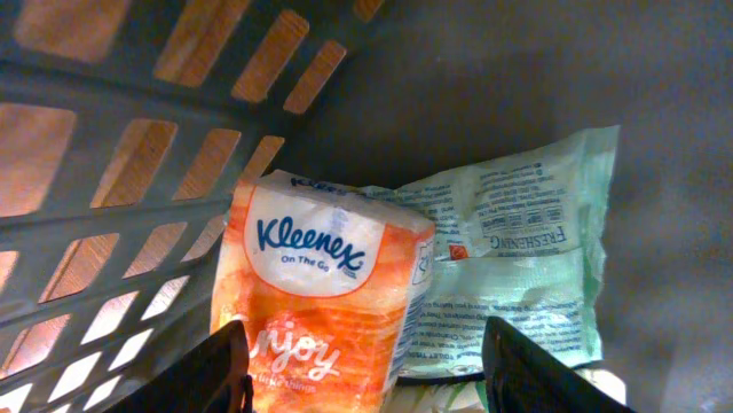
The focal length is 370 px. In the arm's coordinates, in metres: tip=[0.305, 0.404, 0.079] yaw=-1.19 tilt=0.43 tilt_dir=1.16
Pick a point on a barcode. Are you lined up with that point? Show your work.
Barcode: at (416, 305)
Where the gripper would land: (364, 338)
Error right in the image ≈ 0.011 m
Error up in the image ≈ 0.005 m
Image right, in the arm's axes = (cos(yaw), sin(yaw)) = (cos(-1.19), sin(-1.19)) = (0.372, -0.928)
Image up, in the arm's axes = (-sin(yaw), cos(yaw)) = (0.928, 0.372)
Move = error right × image right + error up × image up = 0.011 × (0.372, -0.928) + 0.005 × (0.928, 0.372) = (0.009, -0.008) m
Goal = tip + move = (0.305, 0.404) + (0.009, -0.008) = (0.314, 0.396) m
Length of the move = √(0.009² + (-0.008)²) = 0.012 m
Lined up (within 0.02 m)? 0.012 < 0.02, so yes
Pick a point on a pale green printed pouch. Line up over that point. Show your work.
Pale green printed pouch: at (515, 207)
Where the gripper would land: (364, 338)
Error right in the image ≈ 0.036 m
Error up in the image ≈ 0.033 m
Image right, in the arm's axes = (cos(yaw), sin(yaw)) = (cos(-1.19), sin(-1.19)) = (0.372, -0.928)
Image up, in the arm's axes = (-sin(yaw), cos(yaw)) = (0.928, 0.372)
Move = error right × image right + error up × image up = 0.036 × (0.372, -0.928) + 0.033 × (0.928, 0.372) = (0.044, -0.021) m
Goal = tip + move = (0.305, 0.404) + (0.044, -0.021) = (0.349, 0.383) m
Length of the move = √(0.044² + (-0.021)²) = 0.049 m
Lined up already (within 0.02 m)? 0.049 ≥ 0.02, so no
